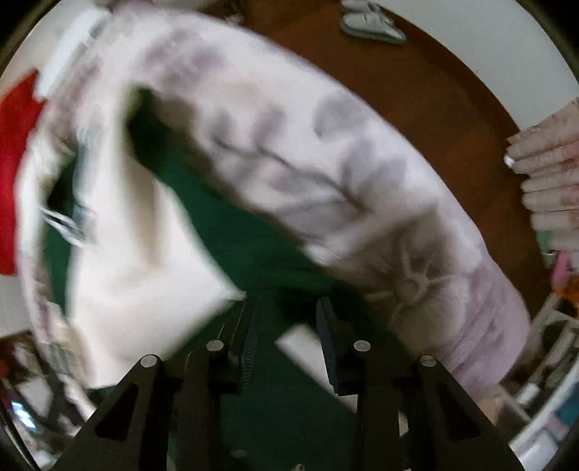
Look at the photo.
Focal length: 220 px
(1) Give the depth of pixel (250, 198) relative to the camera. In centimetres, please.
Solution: Roughly 12.3 centimetres from the viewpoint.
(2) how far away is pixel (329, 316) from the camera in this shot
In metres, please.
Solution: Somewhere near 0.098 metres.
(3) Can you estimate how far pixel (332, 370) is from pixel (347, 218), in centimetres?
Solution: About 7.5 centimetres, straight-line.
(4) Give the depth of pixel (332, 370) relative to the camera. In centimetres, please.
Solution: Roughly 7.5 centimetres from the viewpoint.
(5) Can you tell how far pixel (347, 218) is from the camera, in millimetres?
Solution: 114 millimetres from the camera.
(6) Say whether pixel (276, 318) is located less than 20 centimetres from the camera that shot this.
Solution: Yep
